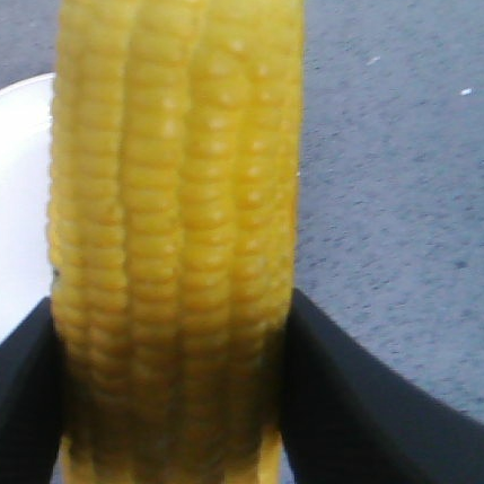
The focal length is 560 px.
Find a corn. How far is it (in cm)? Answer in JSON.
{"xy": [177, 106], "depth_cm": 8.7}
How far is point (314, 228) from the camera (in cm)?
31.9
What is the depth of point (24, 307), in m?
0.30
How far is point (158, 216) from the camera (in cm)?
8.9
